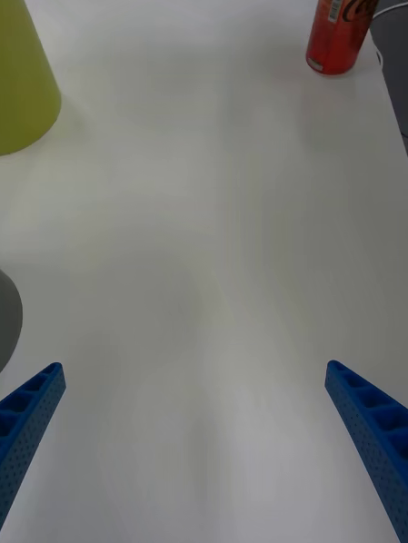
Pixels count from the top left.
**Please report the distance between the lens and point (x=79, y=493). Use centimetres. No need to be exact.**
approximately 31 cm

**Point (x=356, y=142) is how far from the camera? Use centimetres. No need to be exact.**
approximately 42 cm

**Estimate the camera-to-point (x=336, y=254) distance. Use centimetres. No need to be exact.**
approximately 37 cm

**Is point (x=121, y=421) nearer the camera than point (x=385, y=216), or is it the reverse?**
point (x=121, y=421)

